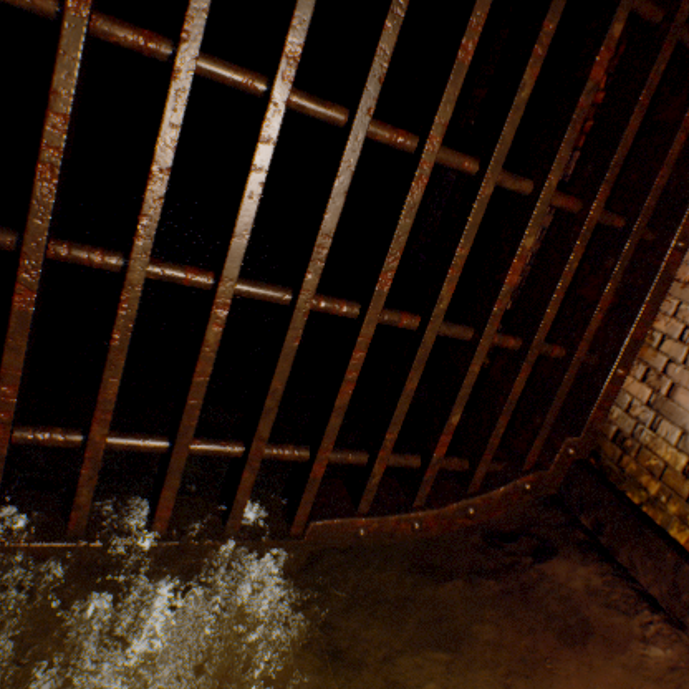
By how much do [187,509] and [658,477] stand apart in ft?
7.32

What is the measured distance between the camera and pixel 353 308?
2233mm

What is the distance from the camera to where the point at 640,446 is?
2.66 m

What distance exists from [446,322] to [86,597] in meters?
1.80

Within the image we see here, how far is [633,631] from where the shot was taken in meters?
2.27

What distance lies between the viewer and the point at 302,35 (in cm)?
165

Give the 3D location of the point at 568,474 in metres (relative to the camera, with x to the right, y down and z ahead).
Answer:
(1.25, 0.71, 2.93)

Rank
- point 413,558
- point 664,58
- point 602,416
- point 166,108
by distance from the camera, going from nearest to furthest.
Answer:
point 166,108, point 664,58, point 413,558, point 602,416

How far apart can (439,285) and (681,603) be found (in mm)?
1717

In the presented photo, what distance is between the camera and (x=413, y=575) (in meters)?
2.57

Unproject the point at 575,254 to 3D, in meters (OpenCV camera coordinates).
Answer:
(1.08, -0.43, 2.37)

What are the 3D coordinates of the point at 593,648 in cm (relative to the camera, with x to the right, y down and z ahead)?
(104, 125, 226)

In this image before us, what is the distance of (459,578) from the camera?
259cm

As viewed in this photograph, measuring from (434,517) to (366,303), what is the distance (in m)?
1.25

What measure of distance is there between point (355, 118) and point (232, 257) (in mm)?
661

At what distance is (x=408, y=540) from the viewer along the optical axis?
2.76 m

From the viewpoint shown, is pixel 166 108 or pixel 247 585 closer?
pixel 166 108

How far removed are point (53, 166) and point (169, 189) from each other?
30.4 feet

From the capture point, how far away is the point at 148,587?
231 centimetres

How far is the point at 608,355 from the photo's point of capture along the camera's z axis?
9.02 ft

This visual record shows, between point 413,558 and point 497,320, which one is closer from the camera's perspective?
point 497,320

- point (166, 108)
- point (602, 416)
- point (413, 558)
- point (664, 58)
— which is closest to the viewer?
point (166, 108)

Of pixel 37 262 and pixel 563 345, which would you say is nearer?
pixel 37 262
